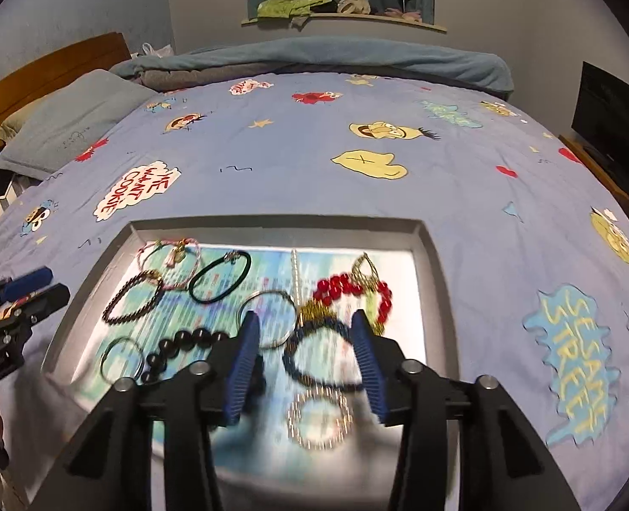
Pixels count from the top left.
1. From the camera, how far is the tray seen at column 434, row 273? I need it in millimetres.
168
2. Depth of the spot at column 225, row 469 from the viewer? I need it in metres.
0.110
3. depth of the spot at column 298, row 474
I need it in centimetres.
10.9
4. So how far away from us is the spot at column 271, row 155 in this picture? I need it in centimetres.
36.2
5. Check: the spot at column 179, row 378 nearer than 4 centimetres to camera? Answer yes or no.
No
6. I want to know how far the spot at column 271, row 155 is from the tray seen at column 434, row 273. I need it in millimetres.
290
